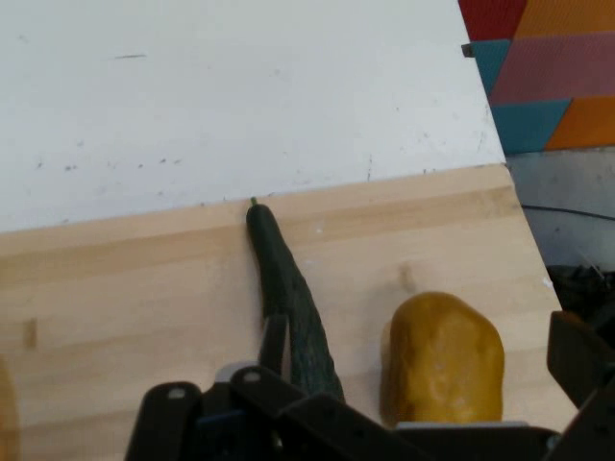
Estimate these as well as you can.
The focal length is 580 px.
Q1. Tell me the distance from the camera to the surface at x=61, y=194. Use centimeters.
A1. 43

Q2. From this vantage point, how far off is the cucumber at x=288, y=298 in centimeters?
A2. 35

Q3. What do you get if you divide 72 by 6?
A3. 12

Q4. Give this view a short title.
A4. Cucumber and lumpy yellow-brown item on wood

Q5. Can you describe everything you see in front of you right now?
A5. I'm looking down at a pale wooden surface with a long, dark green cucumber and a lumpy yellow-brown item on it, with my black gripper at the bottom of the view. Beyond the wood is a white surface with some dark marks. At the top right there is a patterned area in red, orange, teal and dull pink.

Q6. Estimate the camera's range to the potato at x=444, y=357. Use centimeters.
A6. 31

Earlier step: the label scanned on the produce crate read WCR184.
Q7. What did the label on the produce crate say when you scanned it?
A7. WCR184

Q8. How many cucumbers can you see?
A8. One

